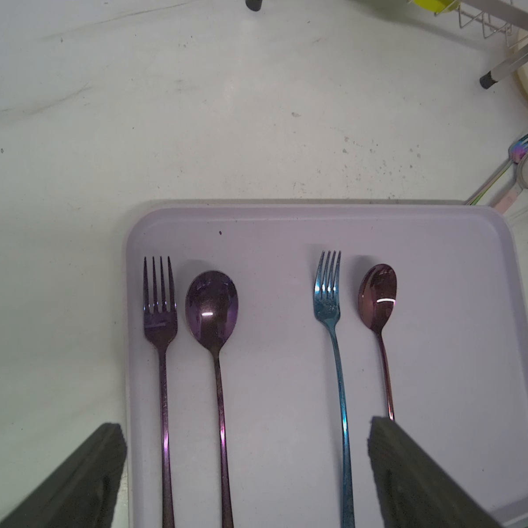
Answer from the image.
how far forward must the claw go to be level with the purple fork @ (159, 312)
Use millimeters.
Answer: The purple fork @ (159, 312) is 114 mm ahead.
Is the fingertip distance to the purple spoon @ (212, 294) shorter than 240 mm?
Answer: Yes
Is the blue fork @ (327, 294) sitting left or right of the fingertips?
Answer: Going by the photo, right.
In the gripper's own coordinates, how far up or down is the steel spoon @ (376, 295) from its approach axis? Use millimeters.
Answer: The TCP, moving up or down in the gripper's frame to center on the steel spoon @ (376, 295), needs to go 50 mm down.
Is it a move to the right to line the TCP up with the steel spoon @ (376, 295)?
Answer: Yes
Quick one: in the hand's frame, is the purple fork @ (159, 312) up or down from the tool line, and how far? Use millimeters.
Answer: The up/down offset of the purple fork @ (159, 312) from the tool axis, in the gripper's frame, is 39 mm down.
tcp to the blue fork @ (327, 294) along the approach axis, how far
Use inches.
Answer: Roughly 6 in ahead of the tips.
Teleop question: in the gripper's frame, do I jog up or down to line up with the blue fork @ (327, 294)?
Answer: In the end effector's frame, pointing straight at the blue fork @ (327, 294) requires the gripper to move down.
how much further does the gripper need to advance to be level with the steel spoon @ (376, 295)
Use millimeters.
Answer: About 152 mm.
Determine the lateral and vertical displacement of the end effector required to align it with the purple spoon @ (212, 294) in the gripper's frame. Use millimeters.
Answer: It's 9 mm left and 28 mm down in the gripper's frame.
